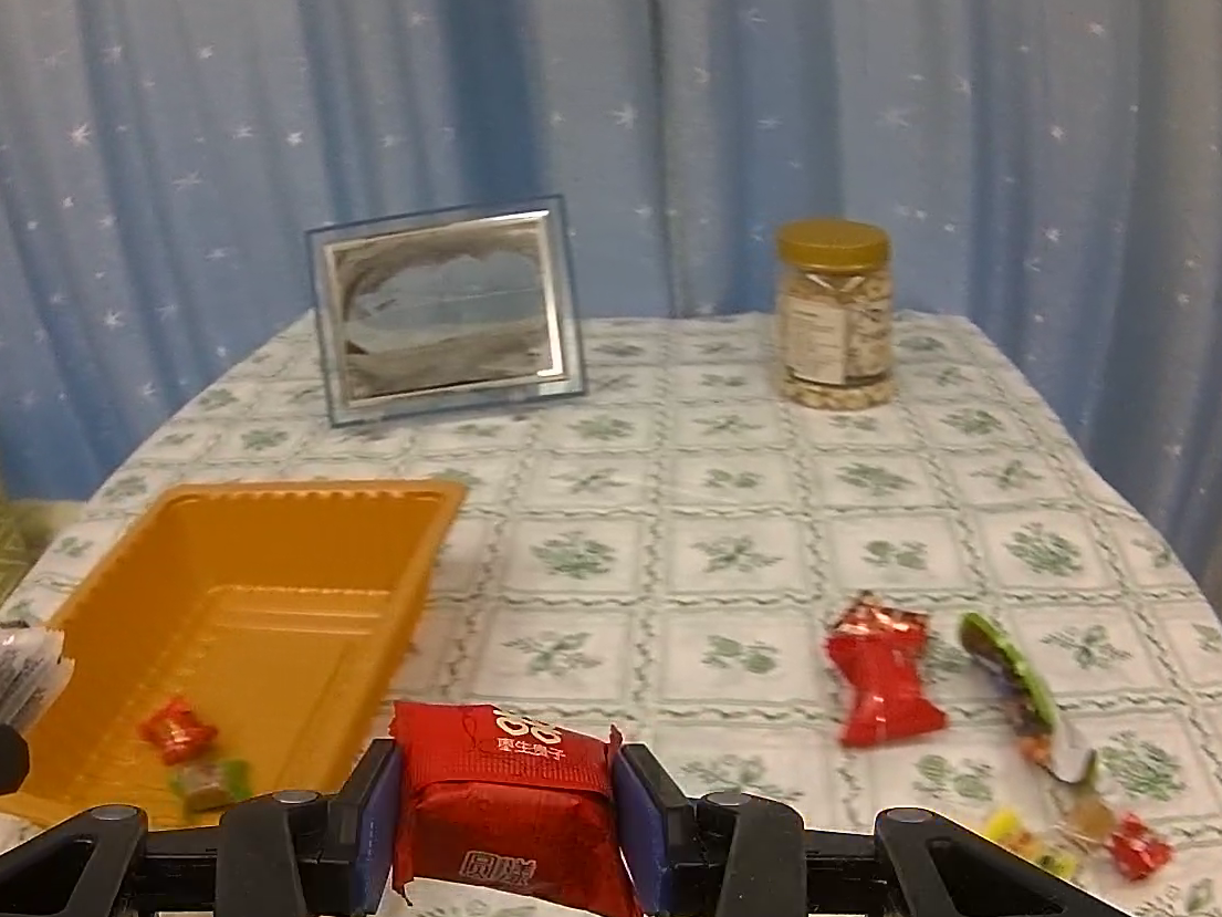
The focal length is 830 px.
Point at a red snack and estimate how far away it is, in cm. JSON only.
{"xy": [508, 804], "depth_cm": 12.5}
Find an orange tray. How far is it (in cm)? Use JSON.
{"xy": [274, 604], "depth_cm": 51.4}
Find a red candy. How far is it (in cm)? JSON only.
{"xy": [1134, 850], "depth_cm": 25.5}
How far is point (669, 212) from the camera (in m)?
0.817
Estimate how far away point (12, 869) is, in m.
0.073
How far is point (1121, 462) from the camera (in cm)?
85.8
